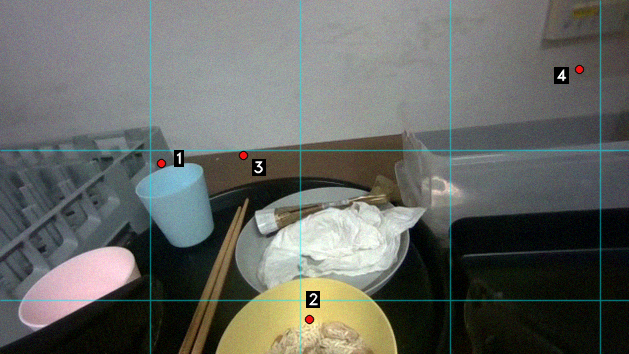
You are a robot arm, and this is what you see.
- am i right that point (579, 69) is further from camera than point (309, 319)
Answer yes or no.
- Yes
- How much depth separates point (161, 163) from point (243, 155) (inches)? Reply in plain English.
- Approximately 4.8 inches.
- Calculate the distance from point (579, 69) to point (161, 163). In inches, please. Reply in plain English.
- Estimated: 28.4 inches.
